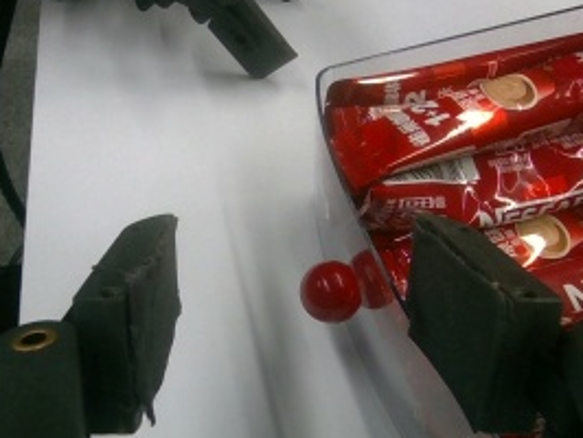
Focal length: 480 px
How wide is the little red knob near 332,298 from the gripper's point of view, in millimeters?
around 16 mm
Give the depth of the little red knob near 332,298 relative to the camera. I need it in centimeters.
around 12.2 cm
